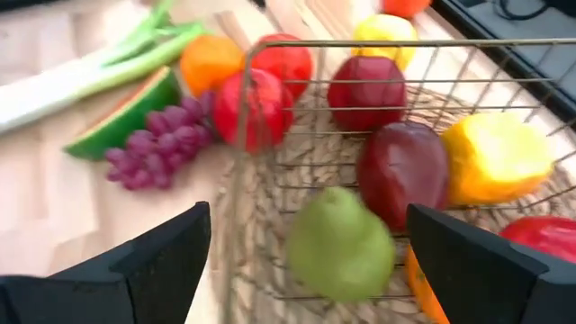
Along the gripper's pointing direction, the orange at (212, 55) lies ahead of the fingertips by 22.6cm.
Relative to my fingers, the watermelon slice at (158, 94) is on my left.
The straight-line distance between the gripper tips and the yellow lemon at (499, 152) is 19.3cm.
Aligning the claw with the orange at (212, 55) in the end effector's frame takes 8.7cm left and 5.4cm up.
